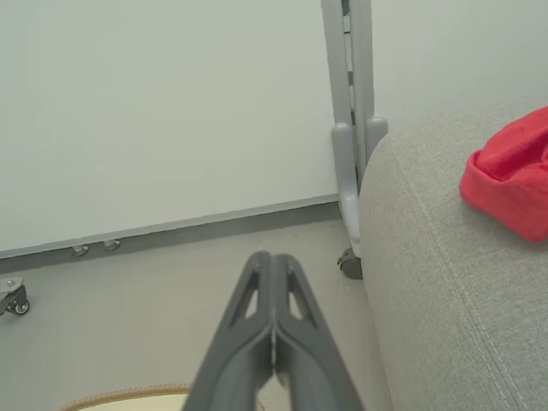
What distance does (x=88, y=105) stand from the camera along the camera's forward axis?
78.8 centimetres

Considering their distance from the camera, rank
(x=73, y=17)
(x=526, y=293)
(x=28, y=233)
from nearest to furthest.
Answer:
(x=526, y=293) → (x=73, y=17) → (x=28, y=233)

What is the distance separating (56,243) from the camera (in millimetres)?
958

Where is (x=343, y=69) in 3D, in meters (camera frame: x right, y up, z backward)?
(0.126, 0.246, -0.775)

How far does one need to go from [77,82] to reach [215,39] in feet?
0.888

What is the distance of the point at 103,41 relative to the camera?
2.394 feet

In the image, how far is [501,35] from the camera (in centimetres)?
74.6

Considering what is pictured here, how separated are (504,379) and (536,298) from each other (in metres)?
0.058

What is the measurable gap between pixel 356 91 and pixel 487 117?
352mm

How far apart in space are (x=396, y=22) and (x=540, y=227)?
1.824ft

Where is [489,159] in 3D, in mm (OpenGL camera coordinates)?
(164, 35, -324)

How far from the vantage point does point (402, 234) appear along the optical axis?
40.8 centimetres

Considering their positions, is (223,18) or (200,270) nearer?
(223,18)

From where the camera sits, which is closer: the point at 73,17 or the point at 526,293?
the point at 526,293

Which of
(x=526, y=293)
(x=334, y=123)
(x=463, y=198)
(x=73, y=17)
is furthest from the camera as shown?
(x=334, y=123)

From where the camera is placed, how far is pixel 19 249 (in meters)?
0.965

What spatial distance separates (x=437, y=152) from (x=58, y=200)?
79.1cm

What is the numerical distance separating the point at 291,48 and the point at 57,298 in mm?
734

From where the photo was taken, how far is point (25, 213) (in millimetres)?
913

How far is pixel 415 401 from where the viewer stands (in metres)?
0.332

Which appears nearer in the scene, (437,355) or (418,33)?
(437,355)

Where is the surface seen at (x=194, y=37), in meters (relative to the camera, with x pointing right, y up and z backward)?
(-0.139, 0.293, -0.734)

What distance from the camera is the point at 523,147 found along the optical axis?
0.985 feet
